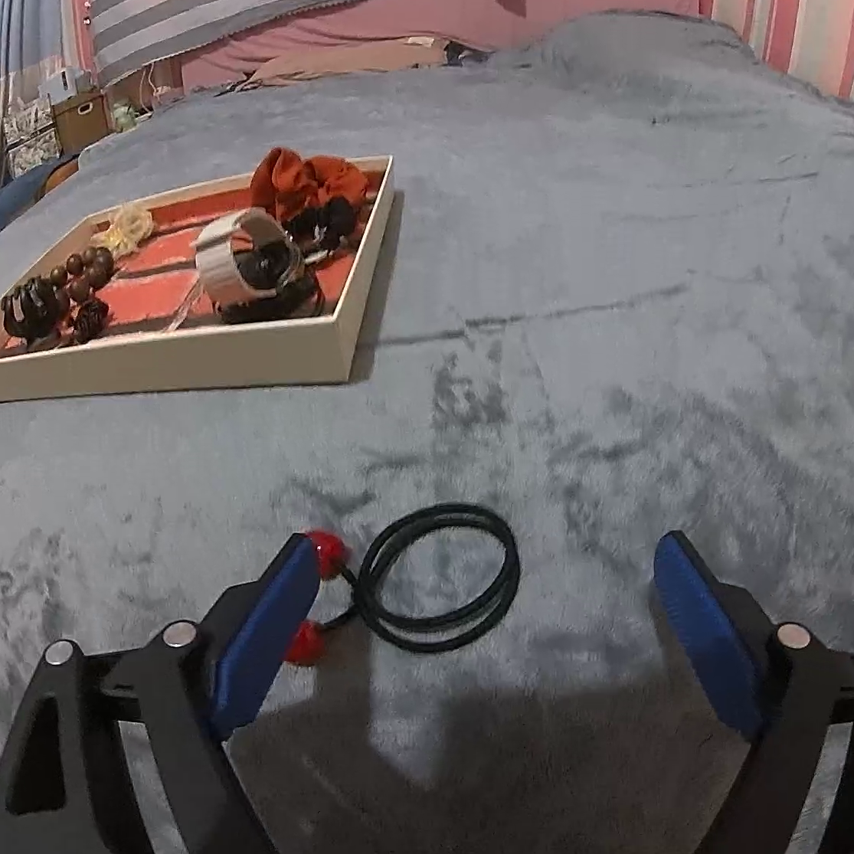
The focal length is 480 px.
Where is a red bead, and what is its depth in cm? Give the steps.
Location: (332, 553)
Edge pixels: (322, 530), (338, 575)
Size in pixels = sqrt((338 - 322)**2 + (575 - 530)**2) = 48 px
Physical size ~ 1.5 cm
Depth = focal length * physical size / size in pixels = 480 * 1.5 / 48 = 15.0 cm
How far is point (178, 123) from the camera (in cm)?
77.7
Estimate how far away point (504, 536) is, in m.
0.150
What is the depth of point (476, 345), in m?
0.225
